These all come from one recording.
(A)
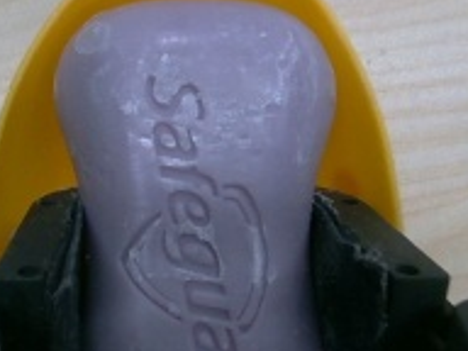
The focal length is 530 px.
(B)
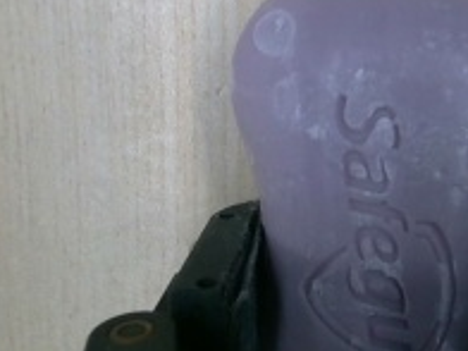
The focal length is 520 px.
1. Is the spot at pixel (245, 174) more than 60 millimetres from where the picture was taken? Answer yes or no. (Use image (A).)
Yes
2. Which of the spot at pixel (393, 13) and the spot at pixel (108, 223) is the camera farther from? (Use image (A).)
The spot at pixel (393, 13) is further away.
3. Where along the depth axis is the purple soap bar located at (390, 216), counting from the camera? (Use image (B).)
I'd estimate 68 millimetres.
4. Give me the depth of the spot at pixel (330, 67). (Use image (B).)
68 millimetres or so.
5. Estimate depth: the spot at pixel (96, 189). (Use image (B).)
Approximately 114 millimetres.
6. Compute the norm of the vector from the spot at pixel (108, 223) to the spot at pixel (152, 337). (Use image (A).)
~19 millimetres
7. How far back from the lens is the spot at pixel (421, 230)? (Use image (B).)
Approximately 68 millimetres.
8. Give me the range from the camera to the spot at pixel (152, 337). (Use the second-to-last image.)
Roughly 79 millimetres from the viewpoint.
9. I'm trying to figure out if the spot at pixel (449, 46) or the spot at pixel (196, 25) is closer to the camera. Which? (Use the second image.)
The spot at pixel (449, 46) is closest.
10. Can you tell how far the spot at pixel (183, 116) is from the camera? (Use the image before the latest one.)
82 millimetres, roughly.
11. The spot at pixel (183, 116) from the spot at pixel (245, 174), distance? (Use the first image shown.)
About 13 millimetres.
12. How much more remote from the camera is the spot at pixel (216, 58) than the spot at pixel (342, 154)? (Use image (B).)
Around 38 millimetres deeper.
